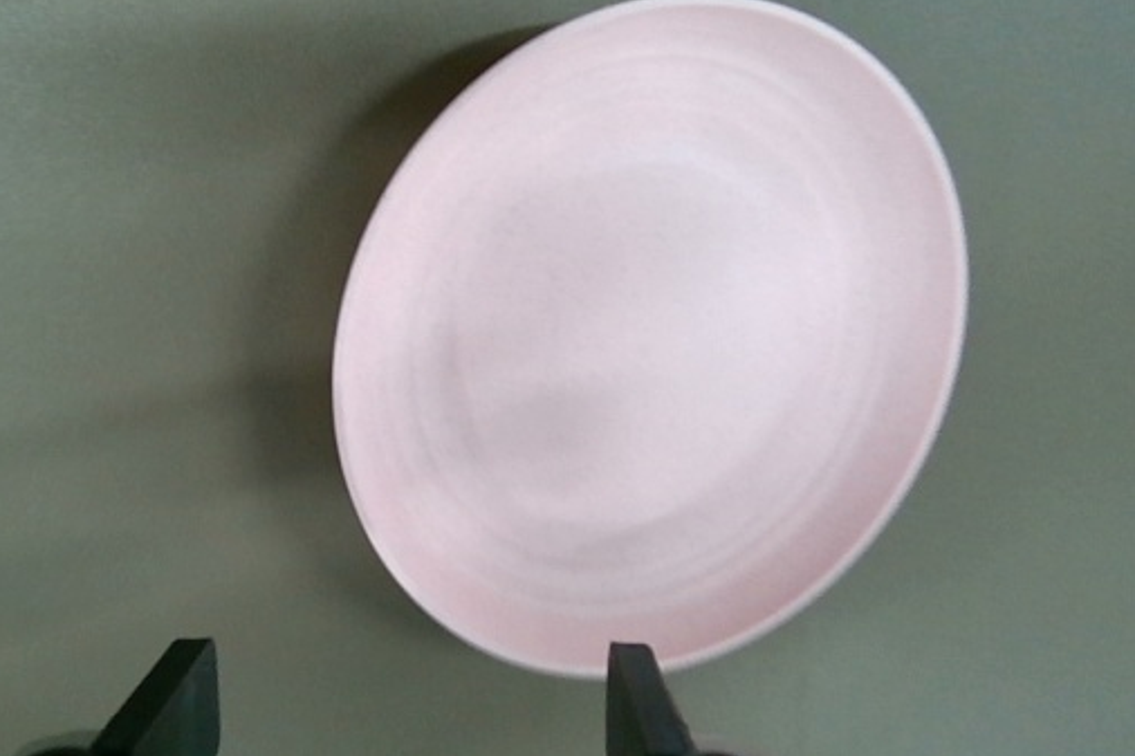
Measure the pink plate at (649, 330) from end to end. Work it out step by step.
Actual size ≈ 20.1 cm
Edges: (490, 654), (808, 18)
Size in the image = √((808 − 490)² + (654 − 18)²) = 711 px
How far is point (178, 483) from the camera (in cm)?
25.1
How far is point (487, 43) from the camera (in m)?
0.238
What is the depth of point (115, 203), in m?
0.223
